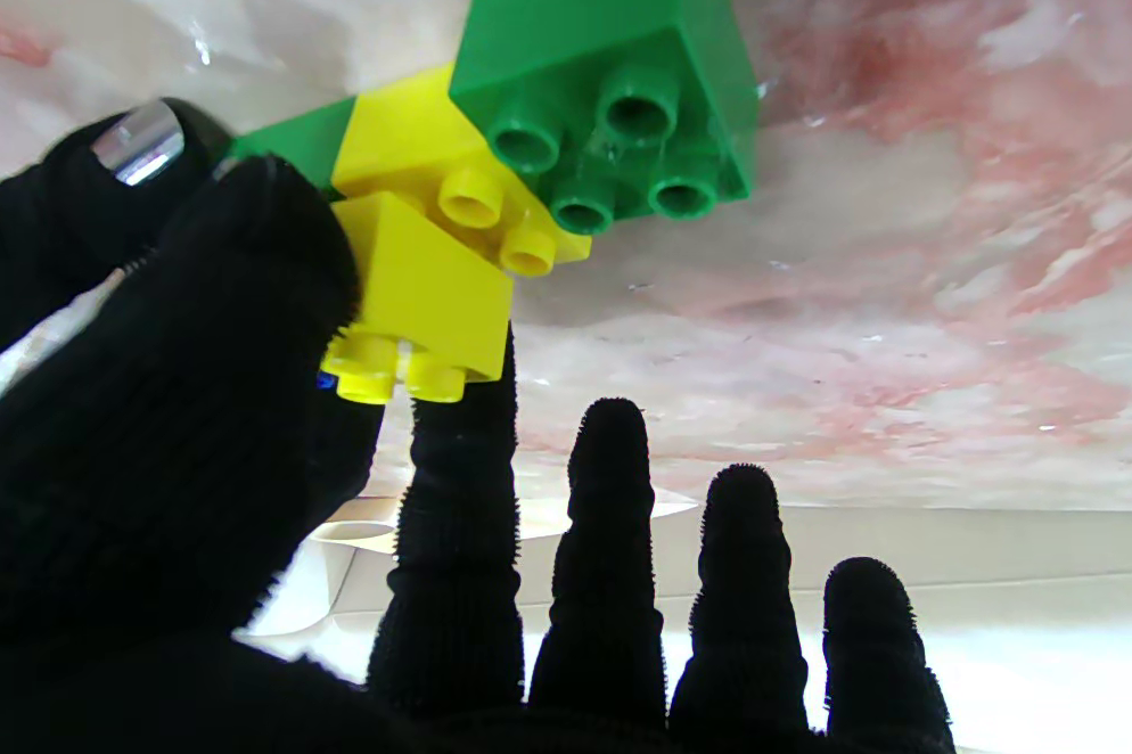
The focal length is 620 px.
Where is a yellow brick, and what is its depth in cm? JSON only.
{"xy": [416, 154], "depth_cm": 9.5}
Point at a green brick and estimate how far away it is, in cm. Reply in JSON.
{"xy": [603, 88], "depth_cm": 7.6}
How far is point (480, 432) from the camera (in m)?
0.125
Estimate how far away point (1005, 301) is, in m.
0.149
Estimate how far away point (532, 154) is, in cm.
8.6
